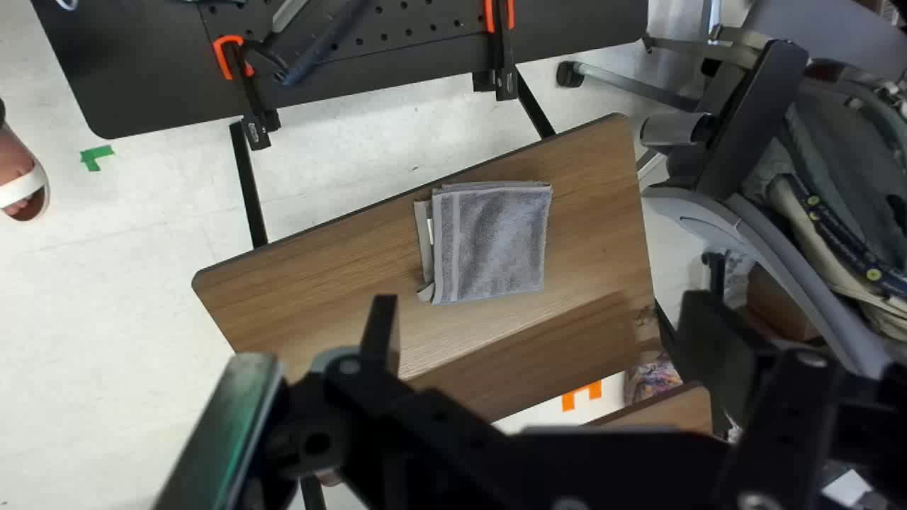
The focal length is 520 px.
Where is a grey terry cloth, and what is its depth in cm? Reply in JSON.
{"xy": [489, 214], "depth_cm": 74.1}
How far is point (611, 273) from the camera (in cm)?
83.4
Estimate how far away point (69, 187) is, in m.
1.266
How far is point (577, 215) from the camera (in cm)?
77.5
